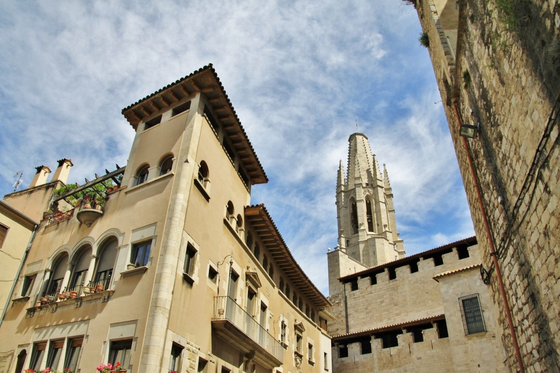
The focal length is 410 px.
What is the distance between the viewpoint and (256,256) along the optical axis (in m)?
20.1

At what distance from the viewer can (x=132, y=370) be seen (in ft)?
34.2

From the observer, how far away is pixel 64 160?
63.6 feet

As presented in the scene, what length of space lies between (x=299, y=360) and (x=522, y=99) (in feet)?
62.9

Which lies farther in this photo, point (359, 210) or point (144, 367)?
point (359, 210)

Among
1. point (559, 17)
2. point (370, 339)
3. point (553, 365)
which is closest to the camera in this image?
point (559, 17)

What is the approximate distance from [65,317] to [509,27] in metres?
14.0

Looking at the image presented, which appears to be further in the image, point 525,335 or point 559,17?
point 525,335

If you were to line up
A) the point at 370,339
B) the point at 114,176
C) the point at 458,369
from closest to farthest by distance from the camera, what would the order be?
the point at 114,176 → the point at 458,369 → the point at 370,339

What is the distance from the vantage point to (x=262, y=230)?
2023cm

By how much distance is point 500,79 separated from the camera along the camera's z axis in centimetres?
754

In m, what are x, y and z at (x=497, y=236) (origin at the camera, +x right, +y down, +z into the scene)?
(4.80, 1.11, 9.03)

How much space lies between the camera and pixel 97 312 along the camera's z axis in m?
12.3

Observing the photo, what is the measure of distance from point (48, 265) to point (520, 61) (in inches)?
635

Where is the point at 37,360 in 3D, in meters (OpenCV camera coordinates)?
(-7.64, 5.46, 12.91)

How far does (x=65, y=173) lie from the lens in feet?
63.4

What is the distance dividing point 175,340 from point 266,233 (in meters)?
9.43

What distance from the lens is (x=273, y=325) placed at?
19.7 meters

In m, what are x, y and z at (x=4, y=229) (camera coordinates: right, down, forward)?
(-11.02, 1.70, 16.38)

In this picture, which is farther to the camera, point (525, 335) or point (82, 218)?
point (82, 218)

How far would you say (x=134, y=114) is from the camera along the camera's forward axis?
17828mm

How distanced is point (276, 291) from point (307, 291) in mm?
5387

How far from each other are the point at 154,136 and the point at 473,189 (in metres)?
11.8
